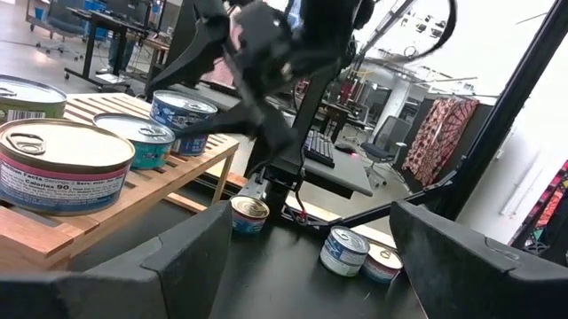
By my estimate, the spot at column 243, row 77 is 281 mm from the camera.
By my estimate, the spot at column 53, row 106 is 304 mm from the camera.
By my estimate, the spot at column 204, row 206 is 603 mm from the camera.
